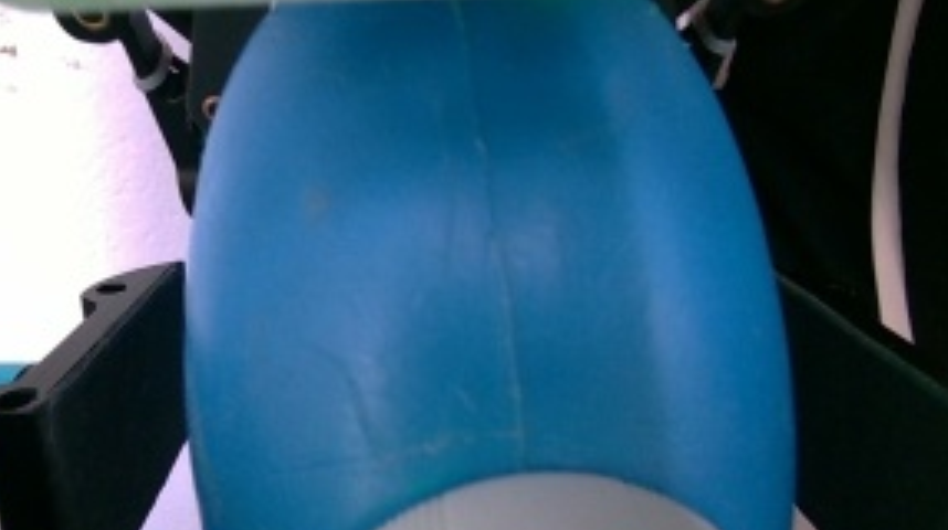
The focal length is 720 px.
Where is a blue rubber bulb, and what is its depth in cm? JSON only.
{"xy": [482, 299], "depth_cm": 6.1}
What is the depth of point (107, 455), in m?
0.083
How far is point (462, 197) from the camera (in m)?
0.062
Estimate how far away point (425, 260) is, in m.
0.061
